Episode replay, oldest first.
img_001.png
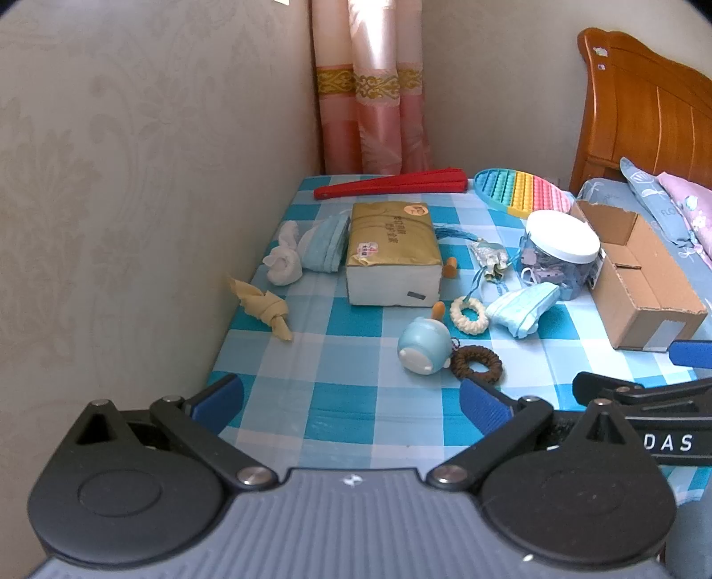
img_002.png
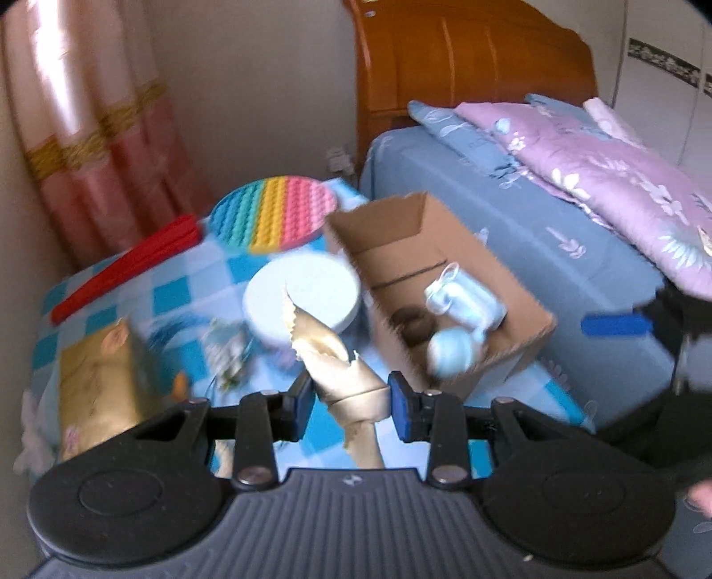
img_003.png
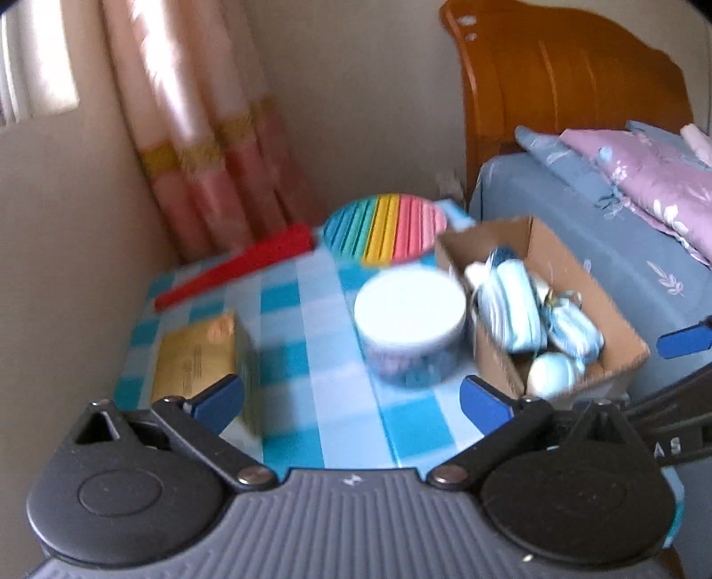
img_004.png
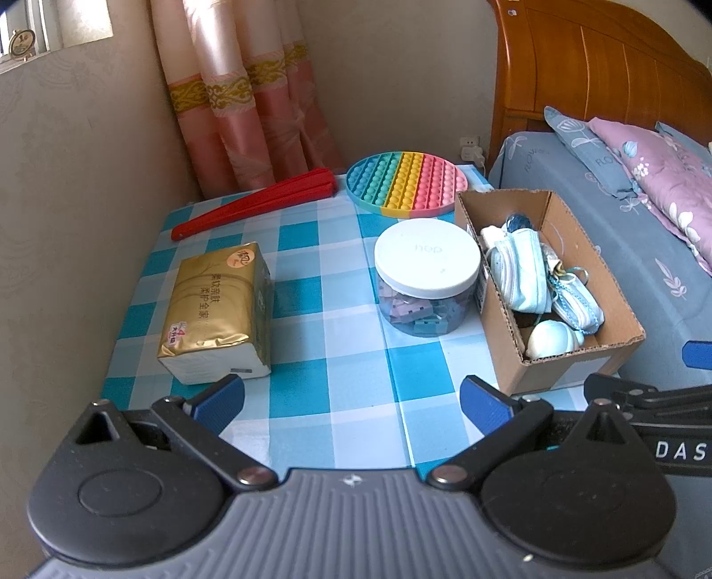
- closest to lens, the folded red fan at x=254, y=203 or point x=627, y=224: folded red fan at x=254, y=203
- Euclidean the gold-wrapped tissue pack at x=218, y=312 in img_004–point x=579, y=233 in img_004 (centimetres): 38.6
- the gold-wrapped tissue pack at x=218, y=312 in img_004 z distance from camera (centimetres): 28.3
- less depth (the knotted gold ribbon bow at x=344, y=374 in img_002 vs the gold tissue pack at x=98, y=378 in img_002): knotted gold ribbon bow
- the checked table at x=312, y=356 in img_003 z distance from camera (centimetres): 35.4
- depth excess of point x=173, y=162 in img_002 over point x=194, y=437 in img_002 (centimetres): 73.1
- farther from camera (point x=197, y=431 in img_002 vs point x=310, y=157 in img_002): point x=310, y=157 in img_002
